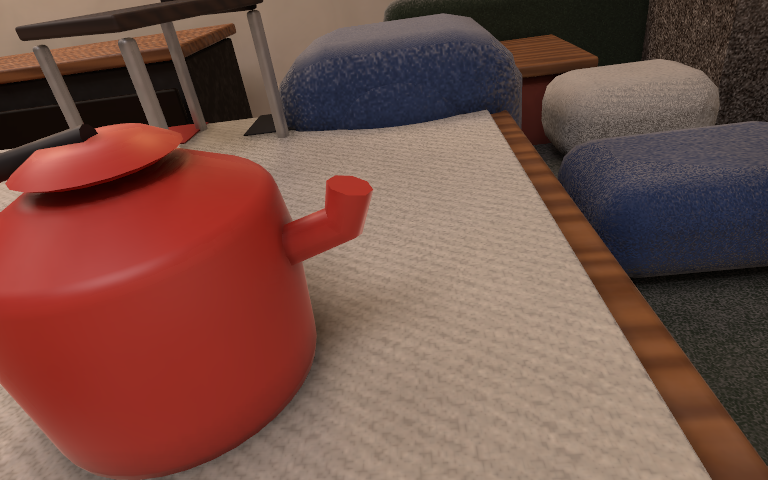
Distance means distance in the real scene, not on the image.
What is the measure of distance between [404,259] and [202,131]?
2.764ft

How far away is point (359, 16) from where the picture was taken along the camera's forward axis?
268.4 cm

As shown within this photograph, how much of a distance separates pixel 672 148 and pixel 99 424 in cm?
112.9

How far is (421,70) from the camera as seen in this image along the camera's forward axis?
1.015 meters

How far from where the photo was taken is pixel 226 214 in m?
0.326

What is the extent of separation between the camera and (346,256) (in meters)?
0.590

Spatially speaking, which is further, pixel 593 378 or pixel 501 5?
pixel 501 5

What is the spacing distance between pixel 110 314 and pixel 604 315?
1.319 ft

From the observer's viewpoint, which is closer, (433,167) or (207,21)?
(433,167)

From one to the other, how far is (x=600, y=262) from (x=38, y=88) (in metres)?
2.238

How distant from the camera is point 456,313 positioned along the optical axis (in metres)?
0.470

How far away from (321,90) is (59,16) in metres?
2.597

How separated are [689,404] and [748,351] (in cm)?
59.3

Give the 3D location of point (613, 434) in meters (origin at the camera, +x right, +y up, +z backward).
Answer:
(0.163, -0.139, -0.337)

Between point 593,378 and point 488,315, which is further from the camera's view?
point 488,315

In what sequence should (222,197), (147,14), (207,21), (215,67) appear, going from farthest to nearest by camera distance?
(207,21), (215,67), (147,14), (222,197)

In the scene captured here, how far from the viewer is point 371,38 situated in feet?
3.584

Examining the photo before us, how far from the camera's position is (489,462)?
331 millimetres

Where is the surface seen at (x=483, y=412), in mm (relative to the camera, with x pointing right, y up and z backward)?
(77, -134, -367)

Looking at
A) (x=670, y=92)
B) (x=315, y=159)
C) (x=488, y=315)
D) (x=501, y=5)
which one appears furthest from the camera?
(x=501, y=5)

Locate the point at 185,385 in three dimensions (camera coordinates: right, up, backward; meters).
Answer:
(-0.134, -0.098, -0.319)

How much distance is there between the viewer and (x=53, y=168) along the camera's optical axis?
30.7 cm

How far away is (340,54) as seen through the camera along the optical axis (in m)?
1.055
